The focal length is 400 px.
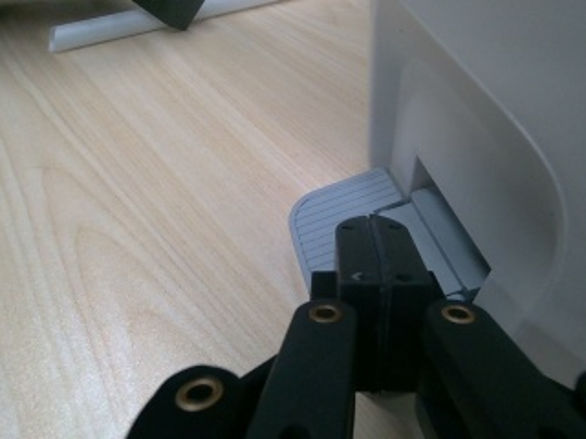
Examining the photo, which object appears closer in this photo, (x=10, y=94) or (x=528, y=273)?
(x=528, y=273)

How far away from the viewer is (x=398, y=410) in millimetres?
86

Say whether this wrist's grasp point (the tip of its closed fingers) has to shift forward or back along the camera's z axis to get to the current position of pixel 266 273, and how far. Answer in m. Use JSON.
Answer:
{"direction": "forward", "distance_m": 0.019}

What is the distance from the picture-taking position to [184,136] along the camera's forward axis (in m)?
0.174

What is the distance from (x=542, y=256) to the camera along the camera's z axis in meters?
0.064

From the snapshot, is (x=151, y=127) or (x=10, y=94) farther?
(x=10, y=94)

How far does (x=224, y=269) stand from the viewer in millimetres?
132

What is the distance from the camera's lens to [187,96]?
192 mm

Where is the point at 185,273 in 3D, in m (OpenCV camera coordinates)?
(-0.034, 0.018, 0.132)

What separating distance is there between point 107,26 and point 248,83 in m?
0.100

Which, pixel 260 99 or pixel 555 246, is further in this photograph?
pixel 260 99

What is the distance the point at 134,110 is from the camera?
0.615 feet

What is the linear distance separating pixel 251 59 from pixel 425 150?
13.7cm

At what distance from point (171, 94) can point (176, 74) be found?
1.7 centimetres

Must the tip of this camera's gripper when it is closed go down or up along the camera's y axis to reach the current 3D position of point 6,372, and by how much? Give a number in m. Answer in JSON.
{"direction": "down", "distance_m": 0.036}

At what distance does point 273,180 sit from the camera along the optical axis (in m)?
0.155

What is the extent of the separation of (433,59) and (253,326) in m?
0.086

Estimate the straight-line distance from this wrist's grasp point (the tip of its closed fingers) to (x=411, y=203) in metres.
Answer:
0.025

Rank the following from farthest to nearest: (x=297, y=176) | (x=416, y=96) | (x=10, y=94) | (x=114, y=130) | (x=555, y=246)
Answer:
(x=10, y=94), (x=114, y=130), (x=297, y=176), (x=416, y=96), (x=555, y=246)

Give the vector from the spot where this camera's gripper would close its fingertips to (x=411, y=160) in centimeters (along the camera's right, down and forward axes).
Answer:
(1.6, -2.4, 0.4)

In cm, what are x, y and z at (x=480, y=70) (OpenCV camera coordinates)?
(3.0, -2.4, 6.0)

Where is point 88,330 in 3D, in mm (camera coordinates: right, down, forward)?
(-60, 33, 123)

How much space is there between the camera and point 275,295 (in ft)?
0.411

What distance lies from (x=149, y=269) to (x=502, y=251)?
106 mm

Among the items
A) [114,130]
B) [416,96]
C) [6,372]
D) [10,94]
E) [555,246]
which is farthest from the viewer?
[10,94]

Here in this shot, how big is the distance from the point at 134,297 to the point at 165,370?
0.027 metres

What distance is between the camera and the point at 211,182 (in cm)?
15.7
